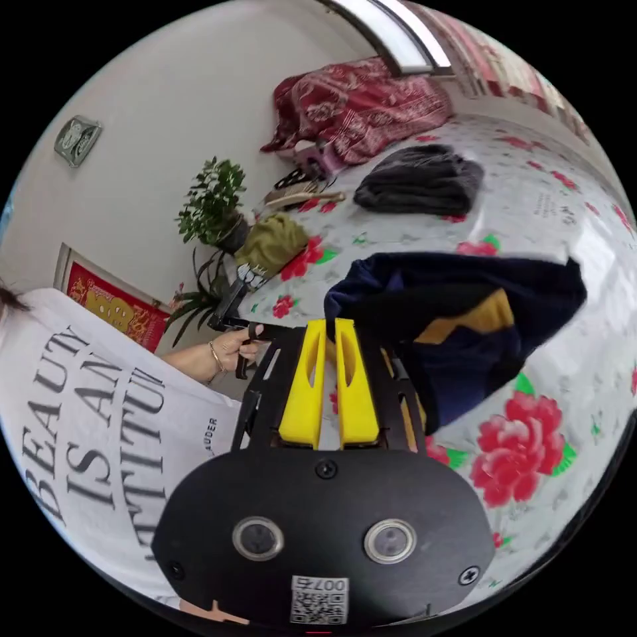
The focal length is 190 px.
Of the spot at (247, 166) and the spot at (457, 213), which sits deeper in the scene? the spot at (247, 166)
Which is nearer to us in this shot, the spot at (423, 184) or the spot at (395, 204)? the spot at (423, 184)
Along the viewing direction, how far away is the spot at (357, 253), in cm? 59.4 cm
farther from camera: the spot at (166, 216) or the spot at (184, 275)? the spot at (184, 275)
